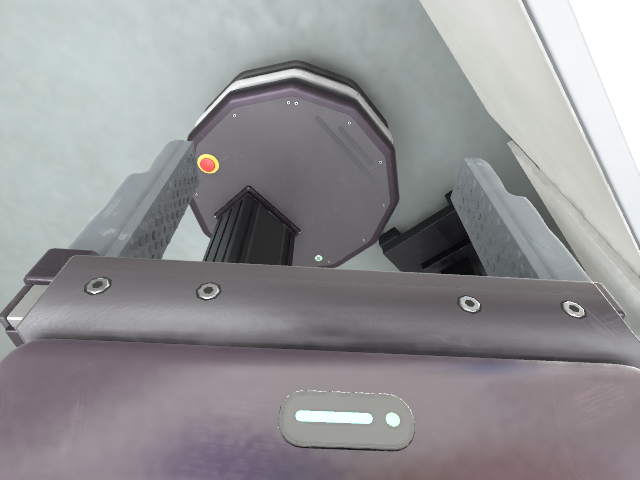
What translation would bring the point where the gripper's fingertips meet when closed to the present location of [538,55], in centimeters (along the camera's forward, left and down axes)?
(13.3, -16.7, -11.4)

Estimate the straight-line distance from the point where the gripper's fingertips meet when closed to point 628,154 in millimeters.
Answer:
186

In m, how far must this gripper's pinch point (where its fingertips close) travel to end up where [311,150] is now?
0.687

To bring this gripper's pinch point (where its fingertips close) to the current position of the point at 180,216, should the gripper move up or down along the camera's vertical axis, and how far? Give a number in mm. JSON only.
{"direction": "down", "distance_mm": 21}

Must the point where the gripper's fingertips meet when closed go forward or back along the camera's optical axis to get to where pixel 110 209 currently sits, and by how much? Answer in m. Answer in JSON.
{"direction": "back", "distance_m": 0.049}

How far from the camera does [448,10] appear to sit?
534 millimetres

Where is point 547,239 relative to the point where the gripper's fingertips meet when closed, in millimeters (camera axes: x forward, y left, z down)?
(-48, -65, 29)

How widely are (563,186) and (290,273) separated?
632mm

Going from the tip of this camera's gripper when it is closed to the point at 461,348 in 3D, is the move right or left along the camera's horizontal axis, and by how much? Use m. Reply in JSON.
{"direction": "right", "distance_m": 0.021}

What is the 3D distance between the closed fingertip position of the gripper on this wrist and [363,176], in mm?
720

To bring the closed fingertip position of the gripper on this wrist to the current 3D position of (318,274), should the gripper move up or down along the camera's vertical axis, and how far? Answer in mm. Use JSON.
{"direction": "down", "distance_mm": 37}

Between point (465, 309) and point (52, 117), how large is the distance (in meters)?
1.301

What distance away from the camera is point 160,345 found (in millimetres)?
63

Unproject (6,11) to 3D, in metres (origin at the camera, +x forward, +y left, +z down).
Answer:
(0.896, 0.743, -0.542)

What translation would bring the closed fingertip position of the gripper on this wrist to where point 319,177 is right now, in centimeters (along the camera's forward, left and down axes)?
(70.7, 0.5, -11.4)

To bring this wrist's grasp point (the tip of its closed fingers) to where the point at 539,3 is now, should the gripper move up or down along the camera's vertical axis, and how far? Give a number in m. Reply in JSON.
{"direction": "up", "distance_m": 0.079}

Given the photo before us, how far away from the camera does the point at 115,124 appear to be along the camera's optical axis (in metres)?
1.066

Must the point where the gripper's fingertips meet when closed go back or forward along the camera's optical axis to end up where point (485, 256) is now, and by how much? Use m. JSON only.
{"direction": "back", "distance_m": 0.029}

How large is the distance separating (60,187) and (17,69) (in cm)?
35.4

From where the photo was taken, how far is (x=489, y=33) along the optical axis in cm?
39.6
